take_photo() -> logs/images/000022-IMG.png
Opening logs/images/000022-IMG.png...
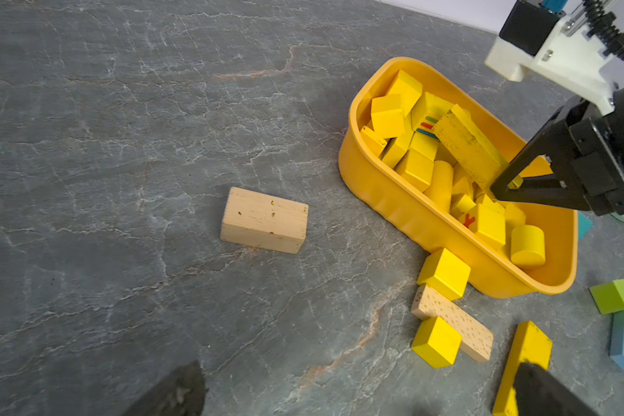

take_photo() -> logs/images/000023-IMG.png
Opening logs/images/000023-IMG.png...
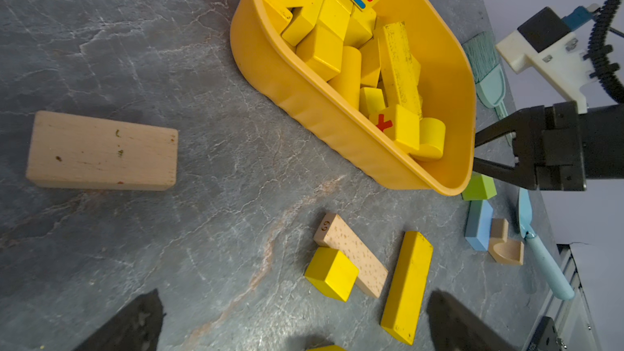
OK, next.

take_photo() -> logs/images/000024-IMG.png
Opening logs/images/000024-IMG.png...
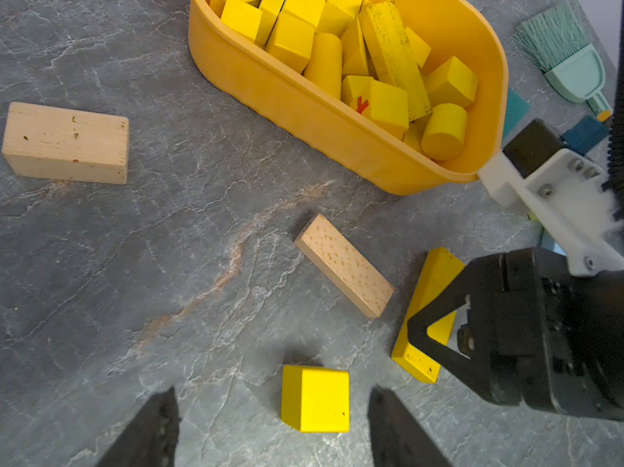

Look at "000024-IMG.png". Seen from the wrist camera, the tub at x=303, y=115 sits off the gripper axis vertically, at 1.2 inches up.
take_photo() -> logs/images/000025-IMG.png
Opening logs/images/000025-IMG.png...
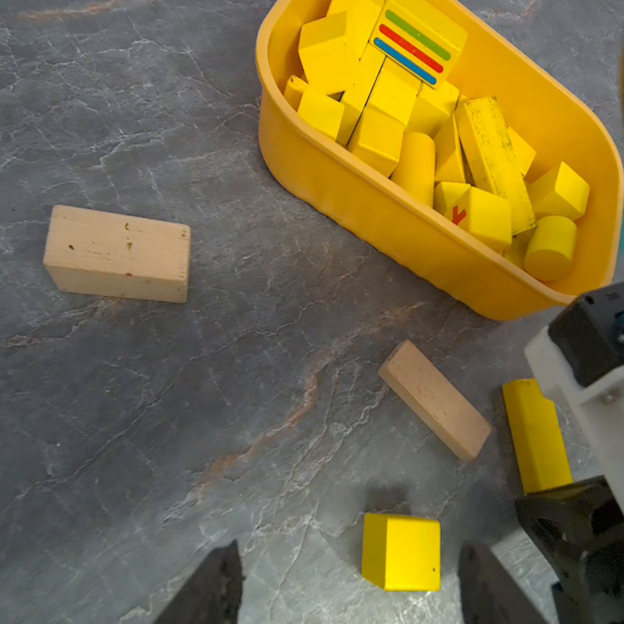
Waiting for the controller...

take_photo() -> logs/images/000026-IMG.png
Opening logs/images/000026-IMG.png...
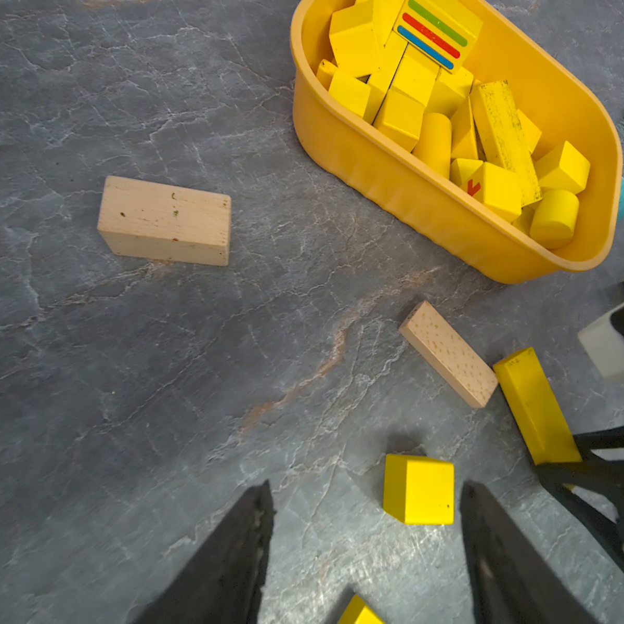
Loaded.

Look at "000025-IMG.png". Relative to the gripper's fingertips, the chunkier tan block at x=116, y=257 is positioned 4.1 inches left, 1.3 inches up and 4.9 inches forward.
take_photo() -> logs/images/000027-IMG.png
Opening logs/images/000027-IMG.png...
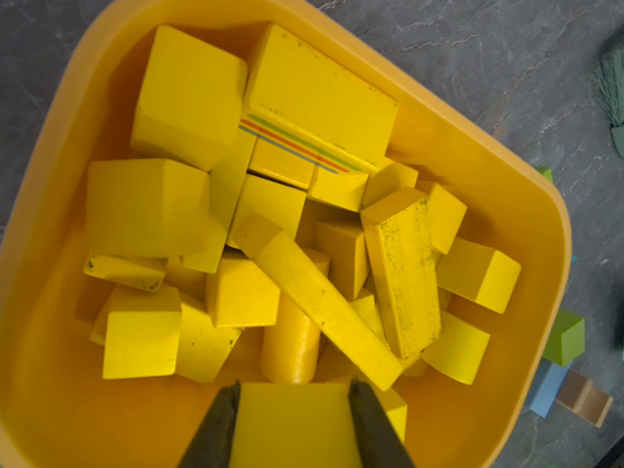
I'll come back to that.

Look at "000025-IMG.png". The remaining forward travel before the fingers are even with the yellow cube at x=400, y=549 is 2.8 inches.
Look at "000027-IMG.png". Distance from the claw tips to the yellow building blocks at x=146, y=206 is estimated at 2.8 inches.
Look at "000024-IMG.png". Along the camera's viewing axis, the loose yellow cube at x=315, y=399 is 7.9 inches out.
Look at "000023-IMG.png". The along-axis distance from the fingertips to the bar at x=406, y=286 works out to 4.3 inches.
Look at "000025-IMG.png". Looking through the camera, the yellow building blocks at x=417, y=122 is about 11.6 inches away.
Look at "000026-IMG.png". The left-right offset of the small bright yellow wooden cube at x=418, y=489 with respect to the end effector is 1.3 inches right.
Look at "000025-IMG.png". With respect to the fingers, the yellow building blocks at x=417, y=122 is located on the right.
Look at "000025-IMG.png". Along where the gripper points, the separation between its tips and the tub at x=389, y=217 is 6.9 inches.
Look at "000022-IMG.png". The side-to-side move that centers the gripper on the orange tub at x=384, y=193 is 1.2 inches right.
